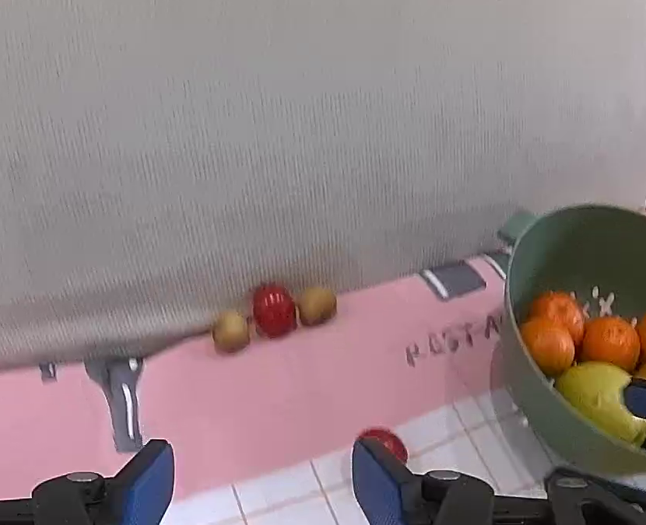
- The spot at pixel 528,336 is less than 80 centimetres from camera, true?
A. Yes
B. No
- A
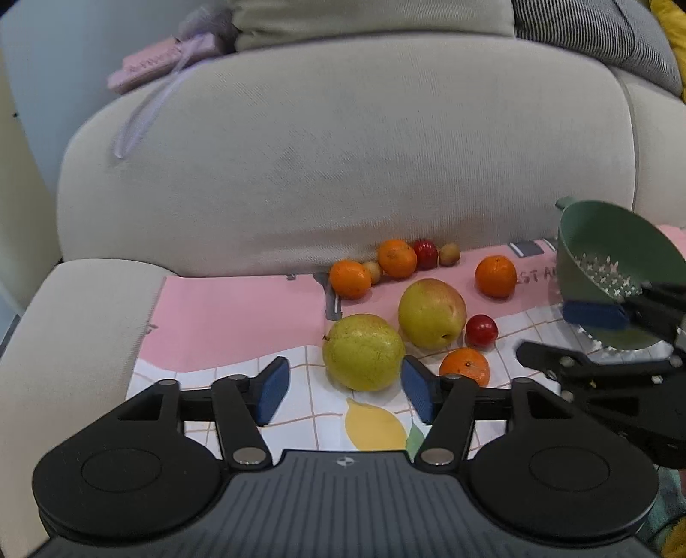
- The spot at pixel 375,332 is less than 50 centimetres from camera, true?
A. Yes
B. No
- A
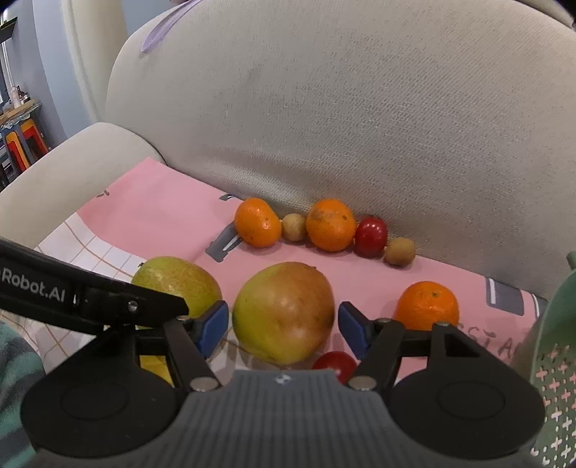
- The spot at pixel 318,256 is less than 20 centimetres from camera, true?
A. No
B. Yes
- A
